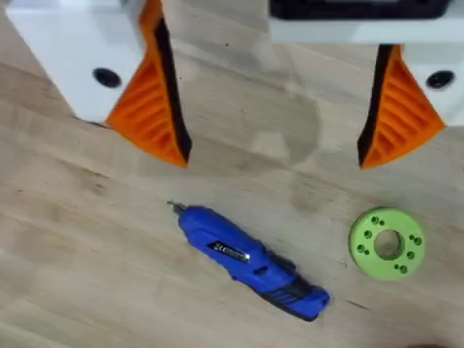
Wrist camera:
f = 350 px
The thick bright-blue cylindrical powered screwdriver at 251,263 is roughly 5.2 cm across.
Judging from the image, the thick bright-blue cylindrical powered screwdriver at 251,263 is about 21.8 cm long.
